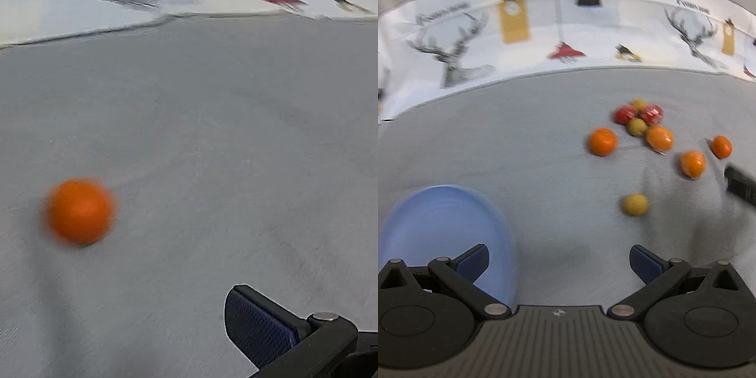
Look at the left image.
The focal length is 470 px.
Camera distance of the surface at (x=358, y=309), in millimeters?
247 mm
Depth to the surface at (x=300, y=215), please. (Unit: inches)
11.7 in
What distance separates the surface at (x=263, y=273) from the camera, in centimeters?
25.4 cm
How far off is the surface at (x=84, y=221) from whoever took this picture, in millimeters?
239 mm
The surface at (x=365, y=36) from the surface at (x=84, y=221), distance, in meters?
0.494 m
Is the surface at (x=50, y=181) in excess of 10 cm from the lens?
Yes
